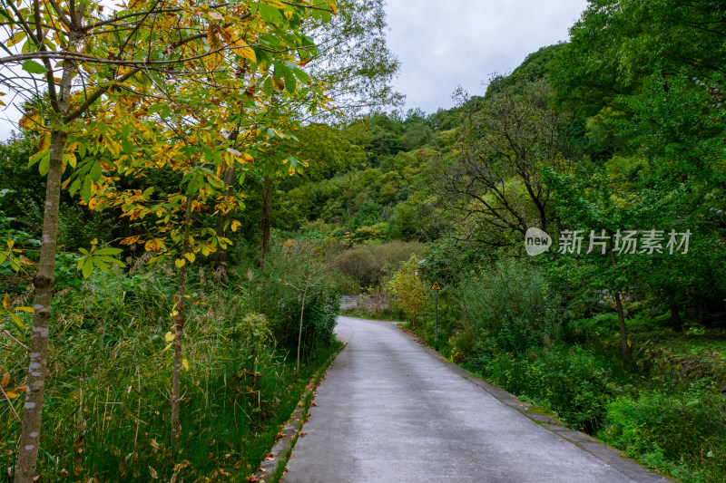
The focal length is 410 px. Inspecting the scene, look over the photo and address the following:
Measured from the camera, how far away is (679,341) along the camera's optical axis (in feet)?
26.2

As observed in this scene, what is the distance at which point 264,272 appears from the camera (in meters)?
9.78

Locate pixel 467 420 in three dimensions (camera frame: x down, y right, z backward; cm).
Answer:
(258, 150, -593)

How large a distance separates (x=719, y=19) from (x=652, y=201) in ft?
18.2

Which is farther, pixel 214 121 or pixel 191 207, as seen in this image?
pixel 191 207

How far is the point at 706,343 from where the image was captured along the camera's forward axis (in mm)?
7449

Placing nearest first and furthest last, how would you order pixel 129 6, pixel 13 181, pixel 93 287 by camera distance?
pixel 129 6 < pixel 93 287 < pixel 13 181

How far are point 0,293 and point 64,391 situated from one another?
12.8 ft

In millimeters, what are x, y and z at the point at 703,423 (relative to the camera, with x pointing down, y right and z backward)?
(2161, 4036, -4895)

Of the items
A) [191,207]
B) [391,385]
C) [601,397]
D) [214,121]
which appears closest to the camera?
[214,121]

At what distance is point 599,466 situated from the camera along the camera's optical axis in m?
4.30

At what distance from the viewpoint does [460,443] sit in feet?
16.3

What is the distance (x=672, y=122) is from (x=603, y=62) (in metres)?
5.85

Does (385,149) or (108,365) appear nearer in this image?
(108,365)

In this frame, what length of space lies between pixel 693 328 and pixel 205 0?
10.2 meters

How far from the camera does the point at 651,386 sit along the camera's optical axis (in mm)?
6992

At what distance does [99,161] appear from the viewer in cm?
197

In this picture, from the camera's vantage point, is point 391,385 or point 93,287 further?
point 391,385

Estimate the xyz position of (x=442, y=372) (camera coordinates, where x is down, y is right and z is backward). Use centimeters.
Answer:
(318, 192, -999)

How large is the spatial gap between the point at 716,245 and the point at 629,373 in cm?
284

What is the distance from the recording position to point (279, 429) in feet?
17.4

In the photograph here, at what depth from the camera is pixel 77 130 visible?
1941 mm

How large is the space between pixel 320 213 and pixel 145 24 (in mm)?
45952
